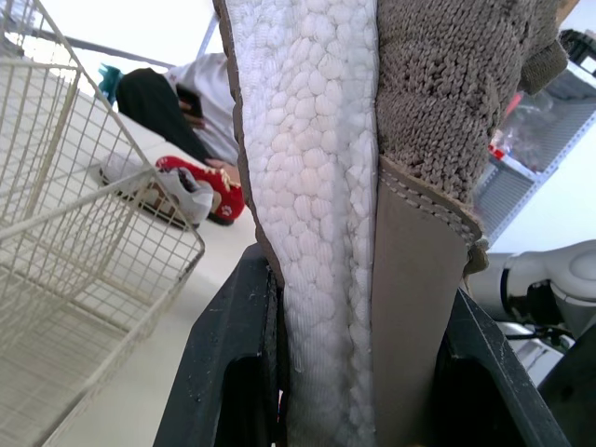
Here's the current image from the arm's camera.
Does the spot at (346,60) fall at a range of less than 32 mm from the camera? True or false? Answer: false
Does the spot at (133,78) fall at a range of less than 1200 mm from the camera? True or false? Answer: true
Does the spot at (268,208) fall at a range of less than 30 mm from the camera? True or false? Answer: false
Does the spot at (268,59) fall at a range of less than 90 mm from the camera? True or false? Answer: true
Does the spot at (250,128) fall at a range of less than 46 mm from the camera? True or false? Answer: false
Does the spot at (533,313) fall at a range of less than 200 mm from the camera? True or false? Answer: false
